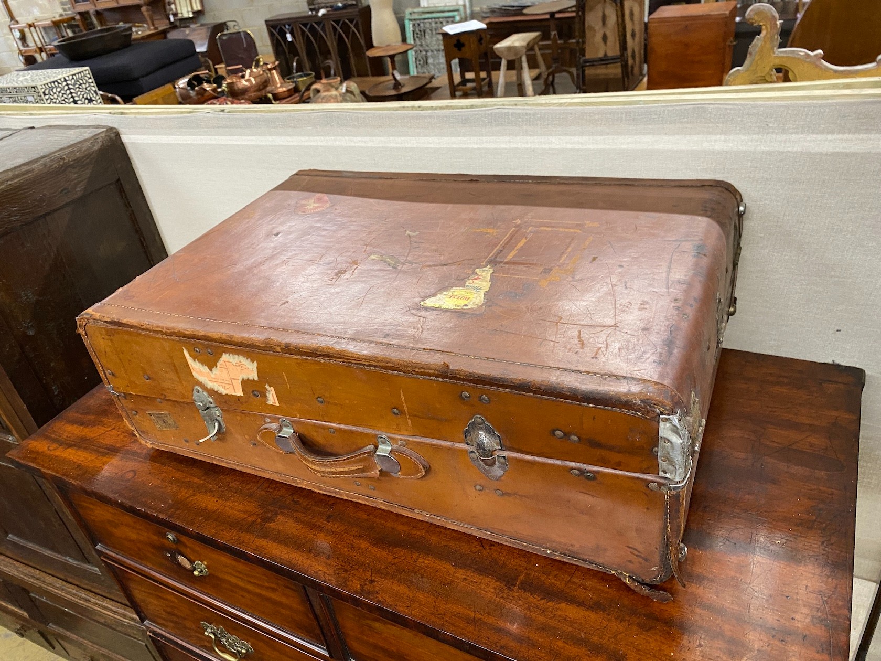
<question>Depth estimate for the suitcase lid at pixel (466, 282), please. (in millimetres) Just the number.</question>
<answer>947</answer>
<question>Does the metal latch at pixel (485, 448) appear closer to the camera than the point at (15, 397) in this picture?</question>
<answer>yes</answer>
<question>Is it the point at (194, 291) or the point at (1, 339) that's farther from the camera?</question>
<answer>point at (1, 339)</answer>
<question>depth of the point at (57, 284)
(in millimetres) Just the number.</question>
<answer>1353</answer>
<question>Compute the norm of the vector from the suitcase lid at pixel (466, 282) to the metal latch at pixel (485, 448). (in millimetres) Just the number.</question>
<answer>200</answer>
